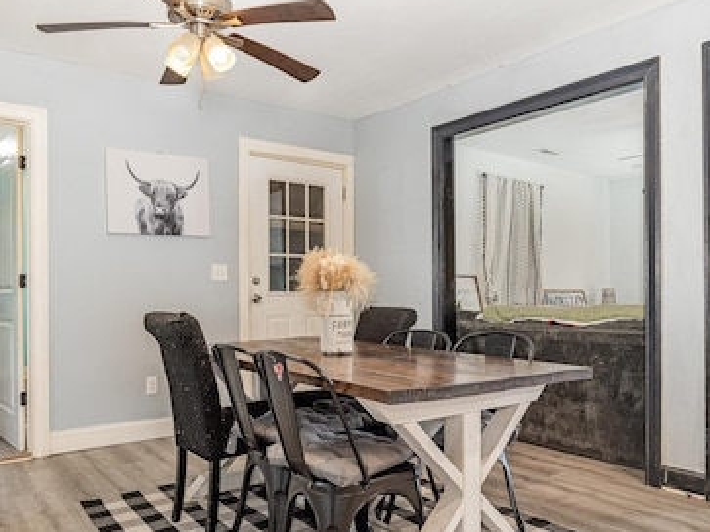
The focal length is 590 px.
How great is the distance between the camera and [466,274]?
6178 millimetres

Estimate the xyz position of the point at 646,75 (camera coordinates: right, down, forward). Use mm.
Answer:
(1522, -988, 3149)

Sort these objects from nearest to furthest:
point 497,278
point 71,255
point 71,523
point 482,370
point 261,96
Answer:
point 482,370
point 71,523
point 71,255
point 261,96
point 497,278

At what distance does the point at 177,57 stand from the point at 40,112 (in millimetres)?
1785

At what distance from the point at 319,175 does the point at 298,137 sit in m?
0.35

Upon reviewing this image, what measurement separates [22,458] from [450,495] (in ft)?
9.35

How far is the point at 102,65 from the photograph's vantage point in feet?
12.8

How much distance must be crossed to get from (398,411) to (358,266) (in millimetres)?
915

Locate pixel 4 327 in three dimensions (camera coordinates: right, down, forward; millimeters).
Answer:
(-2315, 415, 3937)

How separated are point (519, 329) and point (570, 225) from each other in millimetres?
4264

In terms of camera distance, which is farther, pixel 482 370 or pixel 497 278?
pixel 497 278

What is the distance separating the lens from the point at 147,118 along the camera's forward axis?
4.14m

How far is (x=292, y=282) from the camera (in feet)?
15.8

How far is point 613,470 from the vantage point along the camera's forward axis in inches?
128

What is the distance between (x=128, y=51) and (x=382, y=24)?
1552 mm

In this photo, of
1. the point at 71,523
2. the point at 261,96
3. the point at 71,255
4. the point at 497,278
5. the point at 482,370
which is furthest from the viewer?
the point at 497,278

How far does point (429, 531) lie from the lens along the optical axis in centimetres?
187

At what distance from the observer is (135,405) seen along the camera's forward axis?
3.99 m

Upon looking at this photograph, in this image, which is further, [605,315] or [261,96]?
[261,96]

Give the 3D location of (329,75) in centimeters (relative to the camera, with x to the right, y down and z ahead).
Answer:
(-17, -129, 412)

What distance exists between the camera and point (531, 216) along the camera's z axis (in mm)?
7068

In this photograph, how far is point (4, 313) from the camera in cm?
392

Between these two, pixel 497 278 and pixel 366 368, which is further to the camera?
pixel 497 278
